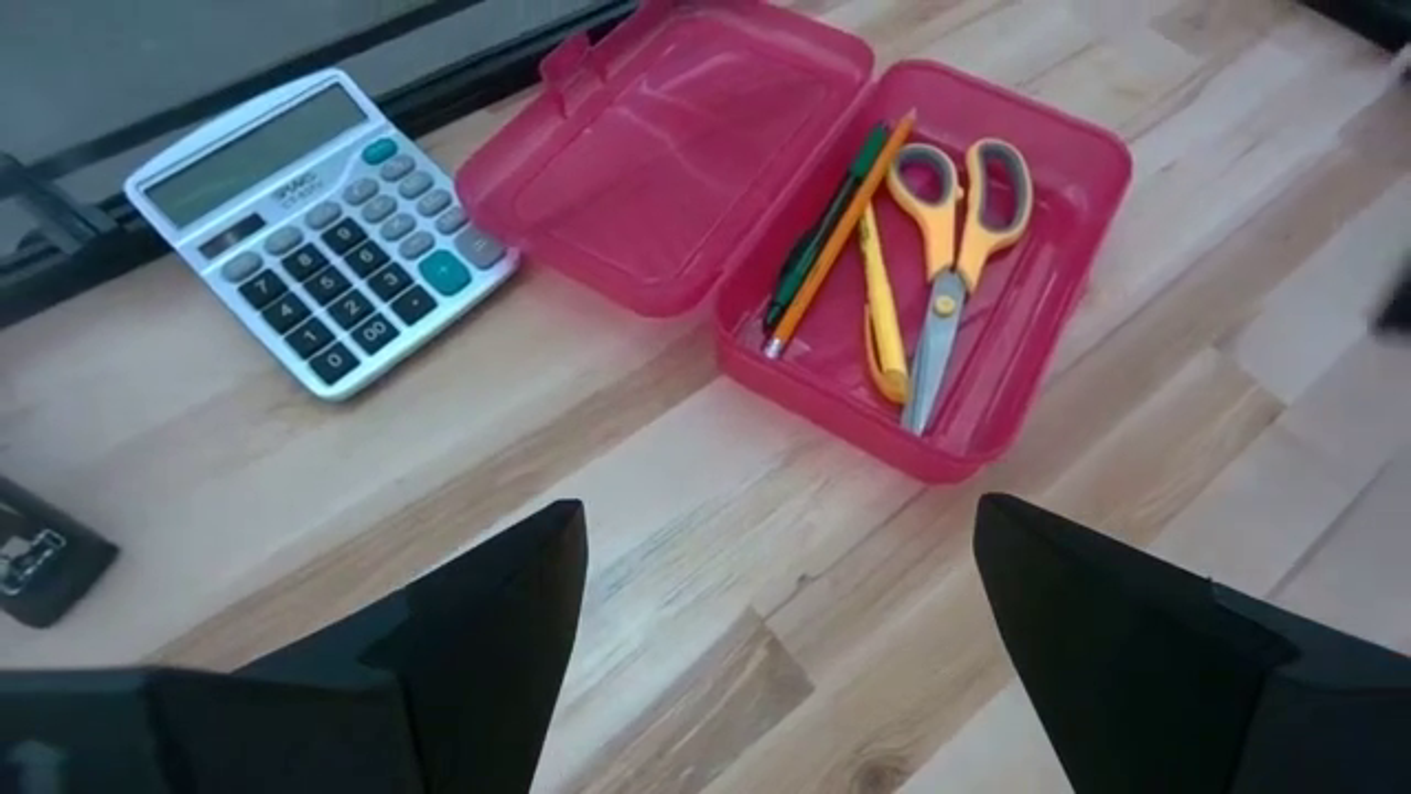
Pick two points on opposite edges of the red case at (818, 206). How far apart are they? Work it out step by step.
True span ≈ 29.5 cm
Opposite edges: (542, 69), (1059, 327)
Apparent span = sqrt((1059 - 542)^2 + (327 - 69)^2) = 578 px
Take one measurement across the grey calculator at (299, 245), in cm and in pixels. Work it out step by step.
True span ≈ 11.9 cm
Opposite edges: (232, 308), (411, 141)
Apparent span = sqrt((411 - 232)^2 + (308 - 141)^2) = 245 px
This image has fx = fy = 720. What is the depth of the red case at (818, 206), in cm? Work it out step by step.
Distance from the camera = focal length * true span / apparent span = 720 * 29.5 / 578 = 36.7 cm
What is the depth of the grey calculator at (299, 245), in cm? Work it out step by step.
Distance from the camera = focal length * true span / apparent span = 720 * 11.9 / 245 = 35.0 cm
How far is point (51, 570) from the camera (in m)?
0.271
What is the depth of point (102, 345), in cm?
33.2
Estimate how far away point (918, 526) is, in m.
0.303
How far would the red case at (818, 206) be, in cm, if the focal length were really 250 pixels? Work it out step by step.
Distance from the camera = focal length * true span / apparent span = 250 * 29.5 / 578 = 12.8 cm
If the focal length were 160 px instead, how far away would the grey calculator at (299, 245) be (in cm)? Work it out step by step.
Distance from the camera = focal length * true span / apparent span = 160 * 11.9 / 245 = 7.8 cm
